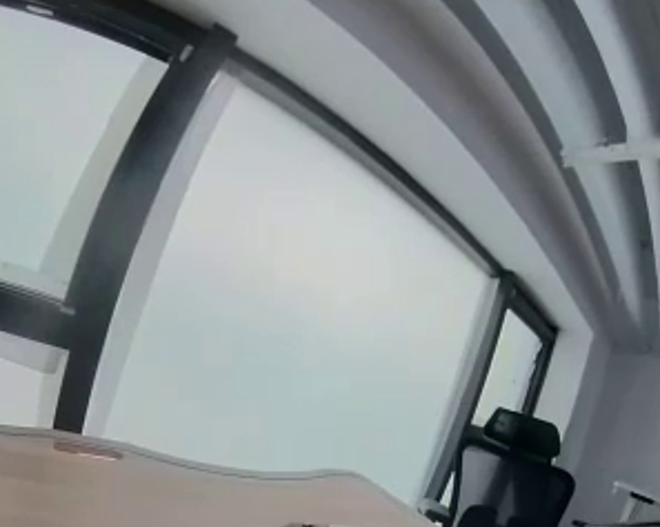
**Question:** Please compute the straight-line distance between point (x=372, y=319) and point (x=143, y=463). Give it in m. A rough figure will do.
**Answer:** Approx. 1.0 m

**Question:** what is distance of point (x=81, y=118) to the camera
Give it in m. A rough figure will do.
**Answer:** Approx. 0.8 m

**Question:** What's the distance to point (x=152, y=292) from the camera position, in m? A rough figure will do.
**Answer:** Approx. 0.8 m

**Question:** How far off is point (x=143, y=463) from whoever took this picture, in m? A rough figure will do.
**Answer:** Approx. 0.5 m

**Question:** What depth does the camera see point (x=458, y=452) at, in m? A rough figure will do.
**Answer:** Approx. 1.2 m

**Question:** How far from the camera would you say point (x=372, y=319) is, in m? A rough figure will do.
**Answer:** Approx. 1.3 m

**Question:** Would you say point (x=381, y=136) is behind point (x=527, y=390), depth-wise, from the camera's view? (Y/N)
**Answer:** N

